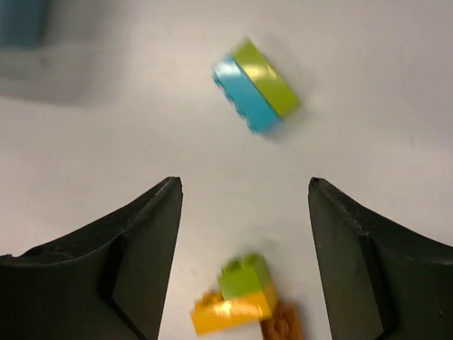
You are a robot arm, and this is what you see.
Q1. In which direction and by how much should the end effector translate sideways to align with the yellow-orange lego at pixel (215,314)?
A1. left: 21 mm

Q2. Report fingertip-to-brown-orange lego at pixel (281,331) range.
A2. roughly 186 mm

